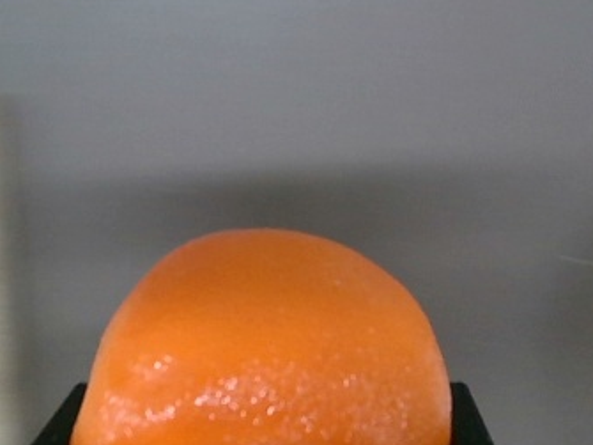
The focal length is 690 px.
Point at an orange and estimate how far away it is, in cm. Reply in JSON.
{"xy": [262, 426], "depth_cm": 10.9}
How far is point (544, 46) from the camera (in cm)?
28.8
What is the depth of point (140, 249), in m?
0.279
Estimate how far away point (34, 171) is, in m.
0.272
